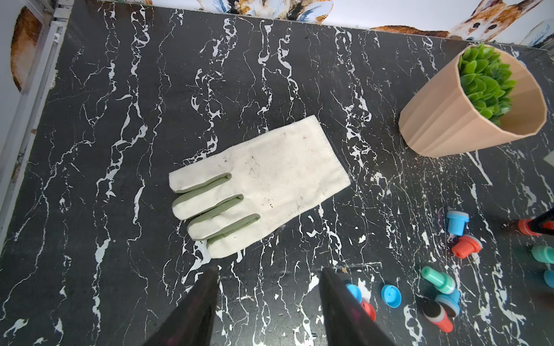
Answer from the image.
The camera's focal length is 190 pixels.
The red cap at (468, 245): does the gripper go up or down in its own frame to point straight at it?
Down
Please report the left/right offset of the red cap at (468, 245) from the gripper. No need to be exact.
Right: 12 in
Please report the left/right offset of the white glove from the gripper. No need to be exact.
Left: 1 in
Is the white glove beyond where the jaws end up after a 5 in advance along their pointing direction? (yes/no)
Yes
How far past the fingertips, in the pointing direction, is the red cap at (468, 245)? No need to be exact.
6 in
